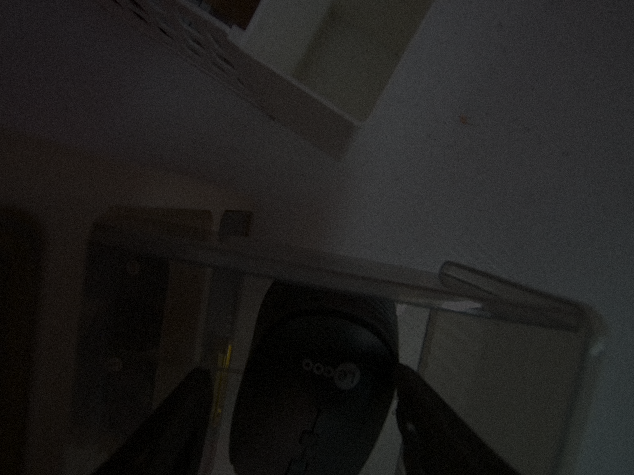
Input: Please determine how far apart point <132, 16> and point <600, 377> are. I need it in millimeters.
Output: 424 millimetres
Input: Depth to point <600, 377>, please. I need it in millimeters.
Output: 220 millimetres
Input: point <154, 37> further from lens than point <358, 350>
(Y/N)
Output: Y
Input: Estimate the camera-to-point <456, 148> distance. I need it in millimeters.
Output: 203 millimetres
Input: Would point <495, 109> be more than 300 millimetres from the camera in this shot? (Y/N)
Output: N
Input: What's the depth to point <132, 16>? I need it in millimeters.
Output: 174 millimetres
